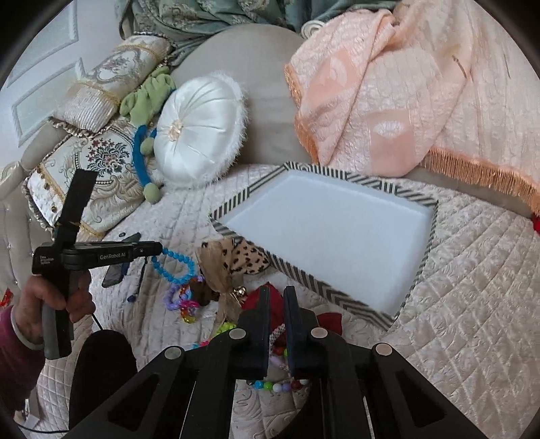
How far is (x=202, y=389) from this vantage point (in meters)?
0.048

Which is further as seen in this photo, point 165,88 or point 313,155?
point 165,88

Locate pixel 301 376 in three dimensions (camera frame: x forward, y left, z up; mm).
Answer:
(65, -11, -51)

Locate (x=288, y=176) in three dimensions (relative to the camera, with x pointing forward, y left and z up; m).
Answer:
(0.464, -0.039, 0.145)

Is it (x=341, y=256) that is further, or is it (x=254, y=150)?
(x=254, y=150)

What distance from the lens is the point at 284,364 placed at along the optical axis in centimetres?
18.5

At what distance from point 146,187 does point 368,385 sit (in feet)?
2.367

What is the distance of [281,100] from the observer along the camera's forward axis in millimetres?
469

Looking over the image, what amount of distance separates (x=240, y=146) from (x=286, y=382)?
20.28 inches

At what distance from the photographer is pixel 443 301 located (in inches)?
7.11

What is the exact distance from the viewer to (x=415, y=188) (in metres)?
0.347

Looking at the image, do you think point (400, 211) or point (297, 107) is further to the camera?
point (297, 107)

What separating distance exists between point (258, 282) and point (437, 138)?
1.375ft

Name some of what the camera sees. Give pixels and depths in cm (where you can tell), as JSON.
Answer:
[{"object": "striped tray", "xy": [304, 274], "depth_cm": 22.6}, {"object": "pink-white woven bracelet", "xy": [275, 334]}, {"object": "leopard-print bow", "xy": [236, 257], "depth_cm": 23.5}, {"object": "multicolour bead strand", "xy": [277, 385]}, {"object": "red bow", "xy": [274, 297]}]

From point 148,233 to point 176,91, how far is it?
482 mm

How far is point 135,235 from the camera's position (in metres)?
0.455

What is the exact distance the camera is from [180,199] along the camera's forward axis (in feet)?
1.797

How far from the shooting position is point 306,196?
39.5 cm
